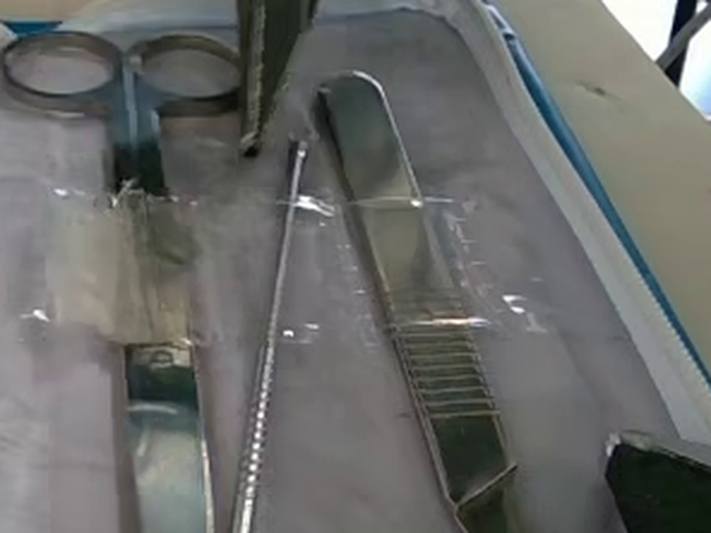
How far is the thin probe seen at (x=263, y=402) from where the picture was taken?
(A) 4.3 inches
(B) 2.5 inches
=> A
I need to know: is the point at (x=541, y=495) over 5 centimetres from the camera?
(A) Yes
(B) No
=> A
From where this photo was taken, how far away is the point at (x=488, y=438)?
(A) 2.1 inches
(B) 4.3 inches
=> B
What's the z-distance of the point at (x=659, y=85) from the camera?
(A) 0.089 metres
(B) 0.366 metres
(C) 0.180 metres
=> C
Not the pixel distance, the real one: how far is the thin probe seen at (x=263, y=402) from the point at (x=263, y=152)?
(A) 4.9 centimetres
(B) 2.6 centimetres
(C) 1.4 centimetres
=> A
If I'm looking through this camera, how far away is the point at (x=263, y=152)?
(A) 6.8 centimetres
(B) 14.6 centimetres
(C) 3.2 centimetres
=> B
